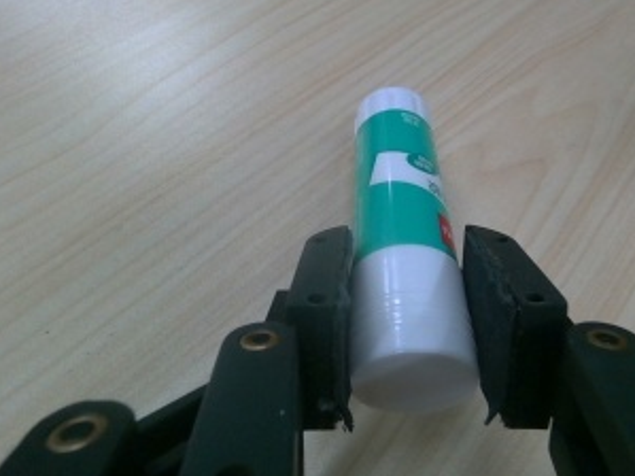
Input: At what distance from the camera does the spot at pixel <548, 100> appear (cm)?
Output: ~17.7 centimetres.
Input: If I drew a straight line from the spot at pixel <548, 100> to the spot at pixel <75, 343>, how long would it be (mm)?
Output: ~186 millimetres.
